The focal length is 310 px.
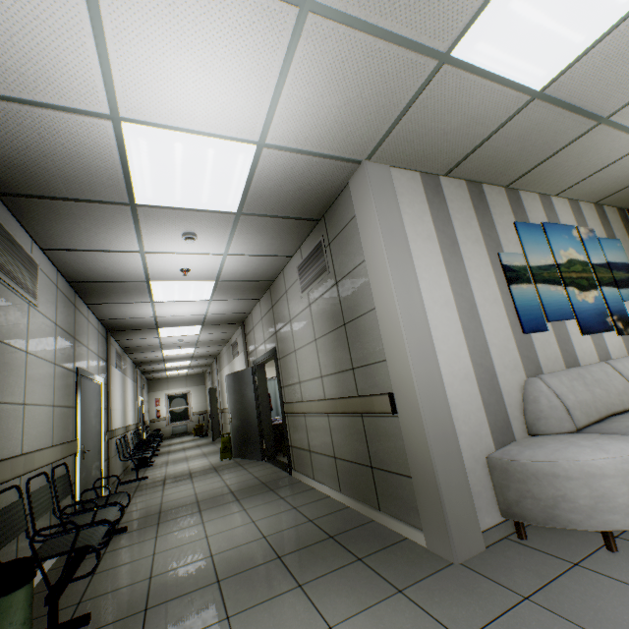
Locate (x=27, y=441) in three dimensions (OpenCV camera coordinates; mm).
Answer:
(-2674, 1184, 2926)

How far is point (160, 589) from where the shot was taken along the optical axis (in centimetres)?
248

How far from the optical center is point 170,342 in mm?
9086

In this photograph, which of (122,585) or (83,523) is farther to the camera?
(83,523)

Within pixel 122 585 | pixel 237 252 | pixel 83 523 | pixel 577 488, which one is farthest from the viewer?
pixel 237 252

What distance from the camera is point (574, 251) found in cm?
400

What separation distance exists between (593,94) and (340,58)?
2.24 m

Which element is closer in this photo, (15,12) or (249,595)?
(15,12)

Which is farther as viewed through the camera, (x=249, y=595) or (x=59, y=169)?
(x=59, y=169)

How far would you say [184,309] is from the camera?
6320 millimetres

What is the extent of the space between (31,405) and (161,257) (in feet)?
6.80

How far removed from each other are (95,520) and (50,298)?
250 cm

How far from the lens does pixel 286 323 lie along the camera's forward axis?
5180 mm

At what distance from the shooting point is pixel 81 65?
1.78 metres

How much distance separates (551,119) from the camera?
110 inches

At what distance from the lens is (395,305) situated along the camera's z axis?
8.60ft

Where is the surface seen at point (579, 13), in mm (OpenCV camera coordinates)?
(1637, -1861, 1943)

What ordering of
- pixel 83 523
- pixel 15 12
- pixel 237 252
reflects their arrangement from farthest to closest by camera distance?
pixel 237 252
pixel 83 523
pixel 15 12

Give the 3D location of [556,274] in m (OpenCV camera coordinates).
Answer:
(2.84, -0.47, 3.69)

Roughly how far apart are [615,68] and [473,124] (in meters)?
1.00

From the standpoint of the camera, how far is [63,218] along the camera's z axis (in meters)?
3.04

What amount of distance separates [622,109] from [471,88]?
167 centimetres

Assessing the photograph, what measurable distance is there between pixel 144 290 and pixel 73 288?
925 millimetres
